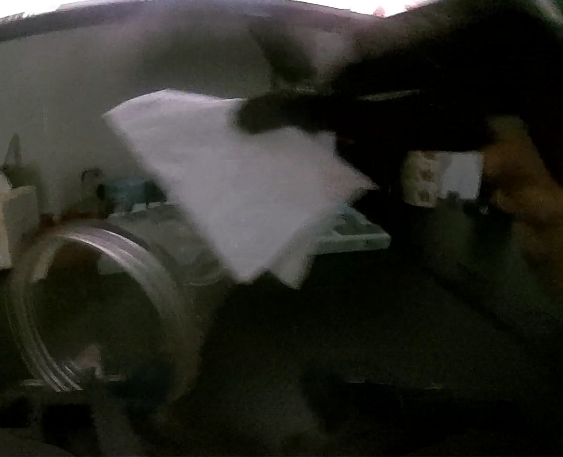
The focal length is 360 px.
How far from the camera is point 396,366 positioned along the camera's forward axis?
0.20 m

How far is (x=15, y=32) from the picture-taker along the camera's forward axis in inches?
9.97

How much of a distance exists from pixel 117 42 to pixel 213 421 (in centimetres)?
59.5

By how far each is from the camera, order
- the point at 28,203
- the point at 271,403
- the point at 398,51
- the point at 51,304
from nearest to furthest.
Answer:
the point at 398,51 → the point at 271,403 → the point at 51,304 → the point at 28,203

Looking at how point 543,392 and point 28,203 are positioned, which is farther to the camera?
point 28,203

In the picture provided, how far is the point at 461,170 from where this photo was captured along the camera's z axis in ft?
2.64

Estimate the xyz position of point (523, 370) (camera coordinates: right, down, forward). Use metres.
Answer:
(0.166, 0.087, 0.192)

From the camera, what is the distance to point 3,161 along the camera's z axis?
48.3cm

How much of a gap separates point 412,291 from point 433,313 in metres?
0.04

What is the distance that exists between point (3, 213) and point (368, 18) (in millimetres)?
461

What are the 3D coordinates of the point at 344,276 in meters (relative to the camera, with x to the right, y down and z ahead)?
(0.056, 0.042, 0.318)

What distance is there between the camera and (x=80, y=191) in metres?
0.55

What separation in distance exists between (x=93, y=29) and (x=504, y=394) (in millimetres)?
694

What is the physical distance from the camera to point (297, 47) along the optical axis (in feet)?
2.00

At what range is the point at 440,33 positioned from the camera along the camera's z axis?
0.357 ft

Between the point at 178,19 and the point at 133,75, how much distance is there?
0.410ft

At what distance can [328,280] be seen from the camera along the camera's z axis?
12.06 inches

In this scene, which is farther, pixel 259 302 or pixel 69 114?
pixel 69 114

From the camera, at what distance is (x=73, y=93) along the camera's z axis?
50.6 centimetres

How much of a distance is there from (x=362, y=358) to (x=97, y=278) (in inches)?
8.87

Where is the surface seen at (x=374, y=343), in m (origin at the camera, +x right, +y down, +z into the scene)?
(0.060, 0.071, 0.218)

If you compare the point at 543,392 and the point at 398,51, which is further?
the point at 543,392

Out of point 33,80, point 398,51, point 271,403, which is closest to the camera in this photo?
point 398,51
